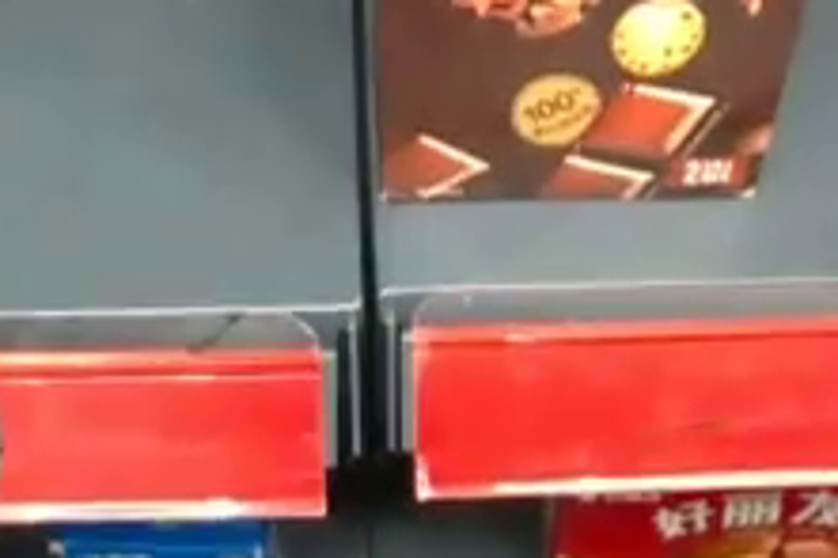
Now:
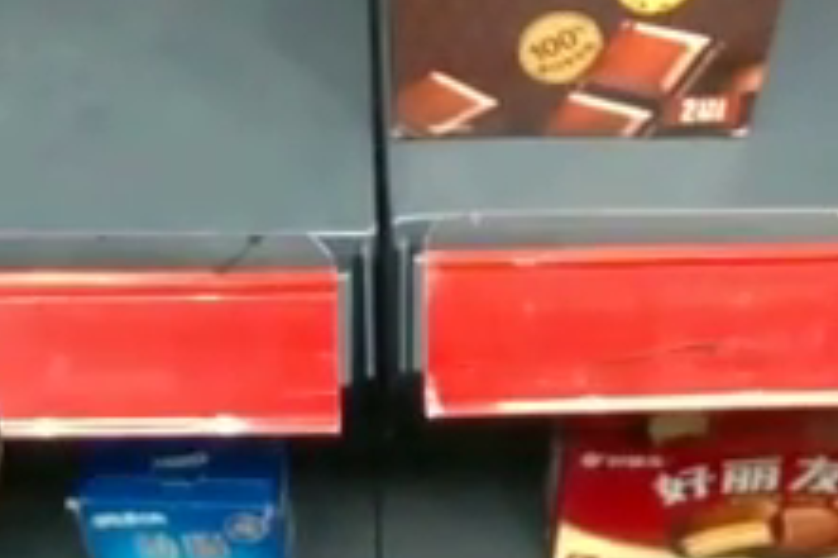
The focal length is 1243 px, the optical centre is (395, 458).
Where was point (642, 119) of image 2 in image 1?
[643, 181]
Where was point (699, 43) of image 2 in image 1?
[703, 105]
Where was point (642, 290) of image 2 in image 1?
[645, 368]
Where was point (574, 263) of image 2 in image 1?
[572, 341]
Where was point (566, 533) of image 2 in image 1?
out of view
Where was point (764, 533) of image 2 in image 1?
out of view
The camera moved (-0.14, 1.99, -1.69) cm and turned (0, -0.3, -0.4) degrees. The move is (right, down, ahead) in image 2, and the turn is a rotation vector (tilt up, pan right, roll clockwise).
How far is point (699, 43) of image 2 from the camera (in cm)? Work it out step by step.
Match in image 1: (703, 105)
Lens distortion: small
Without the rotation = (703, 105) rotated by (0, 0.3, 0.4) degrees = (712, 107)
Disparity in y = 107 - 43 = 64 px
Pixels from centre = 107 - 458 = -351 px
Depth = (focal length × move down - pixels from centre × move ahead) / disparity = (1243 × 1.99 - (-351) × (-1.69)) / 64 = (2473.57 - 593.19) / 64 = 1880.38 / 64 = 29.4 cm
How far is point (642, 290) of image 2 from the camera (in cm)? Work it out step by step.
Match in image 1: (645, 368)
Lens distortion: small
Without the rotation = (645, 368) rotated by (0, 0.3, 0.4) degrees = (652, 370)
Disparity in y = 370 - 290 = 80 px
Pixels from centre = 370 - 458 = -88 px
Depth = (focal length × move down - pixels from centre × move ahead) / disparity = (1243 × 1.99 - (-88) × (-1.69)) / 80 = (2473.57 - 148.72) / 80 = 2324.85 / 80 = 29.1 cm
